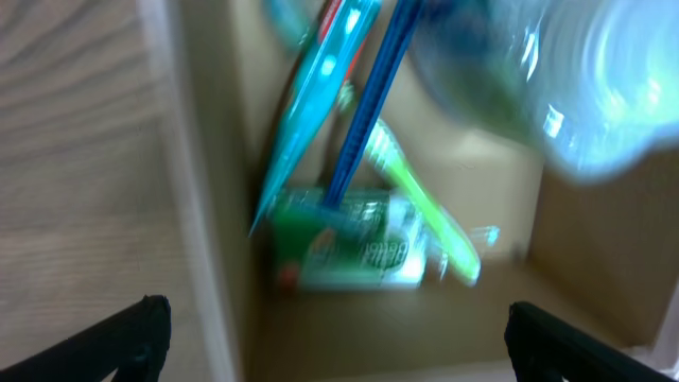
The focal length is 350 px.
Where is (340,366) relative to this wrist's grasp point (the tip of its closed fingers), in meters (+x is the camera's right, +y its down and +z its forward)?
(0.000, 0.047, 0.064)

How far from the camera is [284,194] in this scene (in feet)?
0.64

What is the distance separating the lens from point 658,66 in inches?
2.96

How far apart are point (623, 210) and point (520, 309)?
0.12 metres

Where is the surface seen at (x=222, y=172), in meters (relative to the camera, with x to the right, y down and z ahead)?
(-0.047, -0.008, 0.136)

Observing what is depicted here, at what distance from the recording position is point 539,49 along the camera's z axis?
8.9cm

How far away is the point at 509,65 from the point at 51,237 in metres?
0.26

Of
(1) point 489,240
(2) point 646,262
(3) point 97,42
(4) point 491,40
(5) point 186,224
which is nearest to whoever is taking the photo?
(4) point 491,40

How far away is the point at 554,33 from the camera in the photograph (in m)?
0.09

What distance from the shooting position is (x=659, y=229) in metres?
0.15

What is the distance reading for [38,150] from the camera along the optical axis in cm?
19.1

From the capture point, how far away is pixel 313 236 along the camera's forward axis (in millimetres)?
197

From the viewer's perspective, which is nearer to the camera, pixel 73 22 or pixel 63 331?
pixel 73 22

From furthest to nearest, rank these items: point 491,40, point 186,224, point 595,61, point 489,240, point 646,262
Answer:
point 489,240, point 186,224, point 646,262, point 491,40, point 595,61

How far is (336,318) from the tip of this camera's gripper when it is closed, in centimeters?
10.1

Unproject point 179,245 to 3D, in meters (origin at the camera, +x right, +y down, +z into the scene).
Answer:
(-0.102, 0.034, 0.218)

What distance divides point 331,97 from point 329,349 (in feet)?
0.41

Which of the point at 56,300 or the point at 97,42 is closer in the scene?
the point at 97,42

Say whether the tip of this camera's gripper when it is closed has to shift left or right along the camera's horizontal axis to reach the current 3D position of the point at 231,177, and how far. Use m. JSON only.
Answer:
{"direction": "left", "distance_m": 0.048}

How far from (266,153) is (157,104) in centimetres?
6.4

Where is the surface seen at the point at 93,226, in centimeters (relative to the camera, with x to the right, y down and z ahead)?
(-15.1, 2.1, 20.8)

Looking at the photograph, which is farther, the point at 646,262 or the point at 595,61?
the point at 646,262

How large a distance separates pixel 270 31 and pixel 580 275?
21.9 cm

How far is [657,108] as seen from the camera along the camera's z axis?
81 mm

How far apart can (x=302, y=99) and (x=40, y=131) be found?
149 mm

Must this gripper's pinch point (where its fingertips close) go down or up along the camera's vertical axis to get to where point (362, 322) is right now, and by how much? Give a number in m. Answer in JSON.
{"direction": "down", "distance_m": 0.037}

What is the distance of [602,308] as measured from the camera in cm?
17.9
